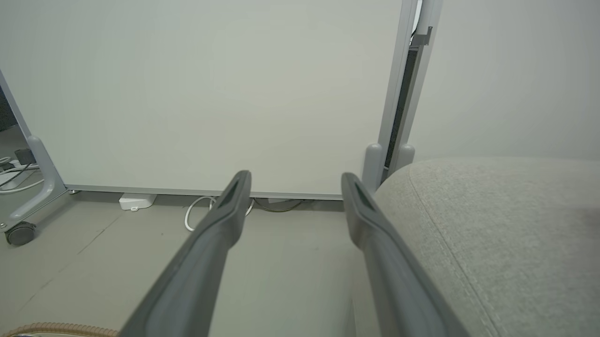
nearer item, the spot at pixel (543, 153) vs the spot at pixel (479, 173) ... The spot at pixel (479, 173)
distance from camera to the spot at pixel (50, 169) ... 65.9 centimeters
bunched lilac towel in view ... False
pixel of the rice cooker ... Rice cooker not visible
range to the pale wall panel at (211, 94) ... 53.6 centimeters
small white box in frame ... True
